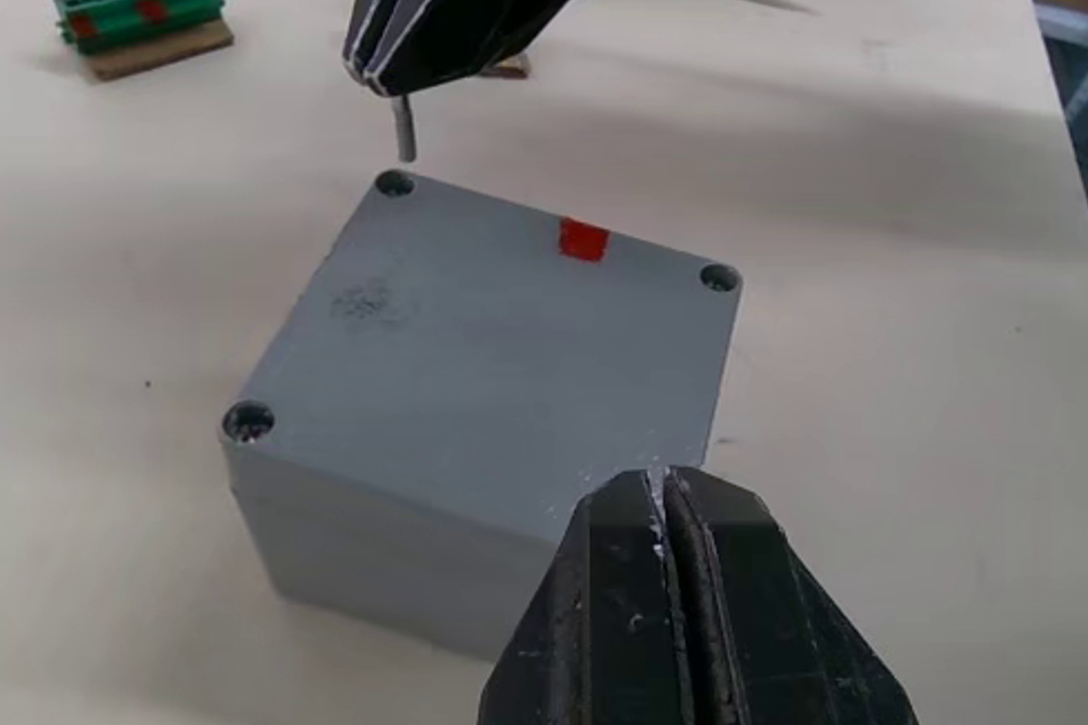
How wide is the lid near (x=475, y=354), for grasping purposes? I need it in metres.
Around 0.073 metres, I'd say.
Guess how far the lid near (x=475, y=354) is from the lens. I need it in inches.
5.9 inches, roughly.
